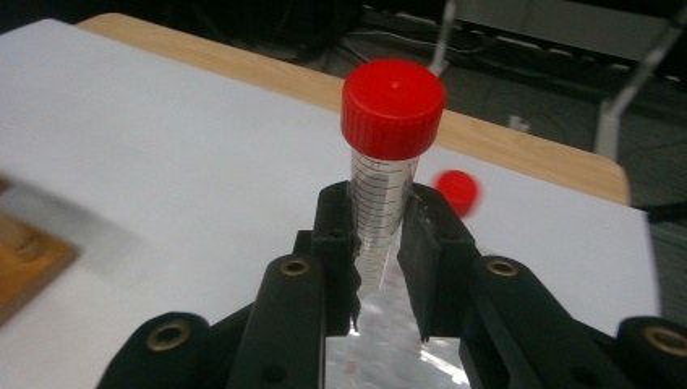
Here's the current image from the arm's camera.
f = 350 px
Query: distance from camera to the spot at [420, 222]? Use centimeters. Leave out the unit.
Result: 8.2
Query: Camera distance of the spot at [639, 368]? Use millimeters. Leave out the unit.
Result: 52
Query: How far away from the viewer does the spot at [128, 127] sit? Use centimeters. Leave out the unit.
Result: 36.7
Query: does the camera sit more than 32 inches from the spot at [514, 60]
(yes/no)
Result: yes
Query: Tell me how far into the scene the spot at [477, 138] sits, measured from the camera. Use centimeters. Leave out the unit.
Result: 40.4
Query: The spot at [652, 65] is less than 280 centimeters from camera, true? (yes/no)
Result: yes
